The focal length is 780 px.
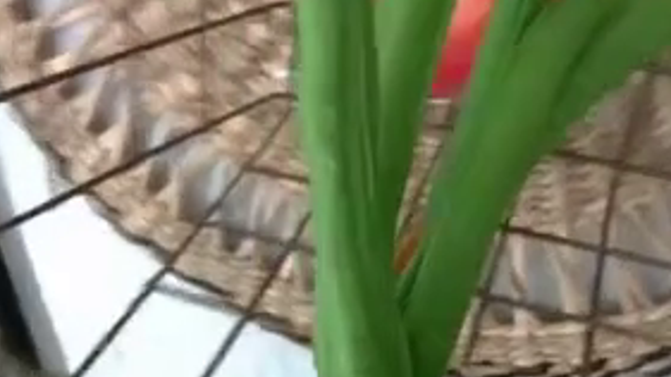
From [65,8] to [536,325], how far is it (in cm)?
19.2

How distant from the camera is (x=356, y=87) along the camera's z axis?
0.294 feet

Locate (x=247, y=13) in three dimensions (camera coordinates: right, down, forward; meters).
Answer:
(-0.027, -0.052, 0.243)

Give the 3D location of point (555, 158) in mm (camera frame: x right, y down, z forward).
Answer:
(65, -8, 234)

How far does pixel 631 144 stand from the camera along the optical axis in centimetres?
22.6

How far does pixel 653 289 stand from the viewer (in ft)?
0.790

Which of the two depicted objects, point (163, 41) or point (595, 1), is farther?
point (163, 41)

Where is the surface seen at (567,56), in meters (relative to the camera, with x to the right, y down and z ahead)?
(0.034, -0.019, 0.117)

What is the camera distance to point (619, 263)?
24.2cm

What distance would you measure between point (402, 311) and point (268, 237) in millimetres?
185

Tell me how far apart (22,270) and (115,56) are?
0.443 ft

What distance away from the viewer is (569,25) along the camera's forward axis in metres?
0.119

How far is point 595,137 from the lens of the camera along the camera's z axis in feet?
0.749

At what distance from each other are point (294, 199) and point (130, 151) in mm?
65

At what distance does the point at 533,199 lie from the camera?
0.793 ft

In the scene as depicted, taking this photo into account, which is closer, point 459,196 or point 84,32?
point 459,196

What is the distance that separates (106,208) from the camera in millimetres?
302

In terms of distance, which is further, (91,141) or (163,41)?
(91,141)

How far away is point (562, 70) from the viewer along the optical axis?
117 mm

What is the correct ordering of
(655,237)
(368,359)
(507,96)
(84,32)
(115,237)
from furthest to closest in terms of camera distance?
(115,237), (84,32), (655,237), (507,96), (368,359)

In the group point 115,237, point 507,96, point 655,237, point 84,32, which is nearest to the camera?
point 507,96

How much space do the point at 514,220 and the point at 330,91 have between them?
169mm

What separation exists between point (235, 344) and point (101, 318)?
0.067 meters
